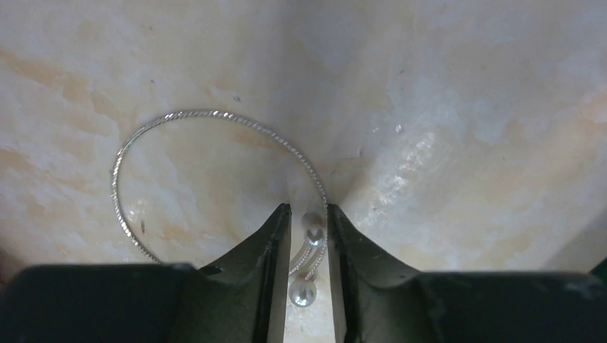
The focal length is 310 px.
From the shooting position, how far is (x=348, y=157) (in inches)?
5.53

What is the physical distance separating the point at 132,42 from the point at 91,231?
0.362 feet

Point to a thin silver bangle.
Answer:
[208,111]

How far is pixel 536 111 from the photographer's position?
0.411ft

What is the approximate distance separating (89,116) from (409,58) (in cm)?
14.3

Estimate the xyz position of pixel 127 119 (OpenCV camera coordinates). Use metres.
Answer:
(-0.083, -0.024, 0.140)

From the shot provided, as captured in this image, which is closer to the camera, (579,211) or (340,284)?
(340,284)

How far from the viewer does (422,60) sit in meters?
0.120

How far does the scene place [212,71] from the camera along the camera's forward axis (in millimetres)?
128

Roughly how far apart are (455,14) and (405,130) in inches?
1.83

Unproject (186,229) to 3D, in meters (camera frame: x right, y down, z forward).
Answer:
(-0.066, 0.031, 0.166)

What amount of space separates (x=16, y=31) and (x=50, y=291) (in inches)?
5.83

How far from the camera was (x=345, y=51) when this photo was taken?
4.75 inches

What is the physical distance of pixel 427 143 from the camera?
135 millimetres

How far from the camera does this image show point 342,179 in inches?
5.74

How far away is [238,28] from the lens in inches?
4.71

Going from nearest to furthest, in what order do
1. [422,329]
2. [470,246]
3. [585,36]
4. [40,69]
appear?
[422,329] < [585,36] < [40,69] < [470,246]

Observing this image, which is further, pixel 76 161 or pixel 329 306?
pixel 76 161
